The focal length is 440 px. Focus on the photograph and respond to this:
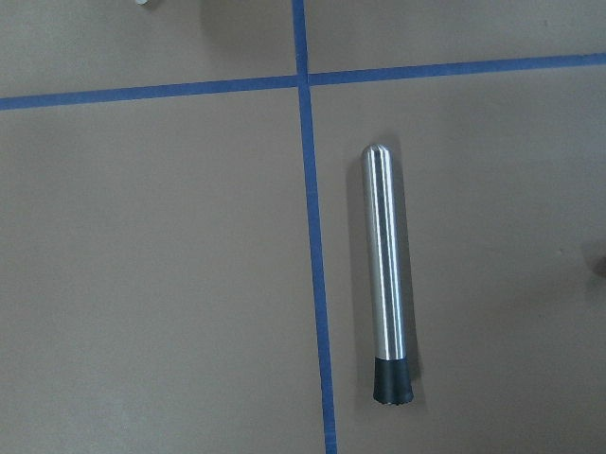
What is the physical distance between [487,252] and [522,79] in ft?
0.483

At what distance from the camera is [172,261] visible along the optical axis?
371 millimetres

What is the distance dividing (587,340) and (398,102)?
10.21 inches

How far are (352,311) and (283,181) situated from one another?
0.410 ft

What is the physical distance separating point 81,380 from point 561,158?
0.448m

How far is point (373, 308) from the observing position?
360mm

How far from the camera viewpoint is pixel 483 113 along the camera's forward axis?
36.8cm

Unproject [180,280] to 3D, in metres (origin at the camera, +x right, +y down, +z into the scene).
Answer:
(-0.104, 0.043, 0.371)

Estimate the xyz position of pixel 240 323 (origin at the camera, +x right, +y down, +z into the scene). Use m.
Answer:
(-0.054, 0.079, 0.373)

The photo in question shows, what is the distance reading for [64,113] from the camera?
36.7 centimetres

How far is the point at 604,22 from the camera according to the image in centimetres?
36.7

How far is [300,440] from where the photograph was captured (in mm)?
376

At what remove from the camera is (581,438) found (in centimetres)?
37.7

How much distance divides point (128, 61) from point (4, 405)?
311 millimetres

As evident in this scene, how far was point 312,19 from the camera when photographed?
0.365 metres

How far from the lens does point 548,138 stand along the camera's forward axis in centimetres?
36.9

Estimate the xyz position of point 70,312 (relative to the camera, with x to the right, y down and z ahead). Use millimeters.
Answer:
(-197, 70, 372)

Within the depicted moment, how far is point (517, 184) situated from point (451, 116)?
0.263 feet
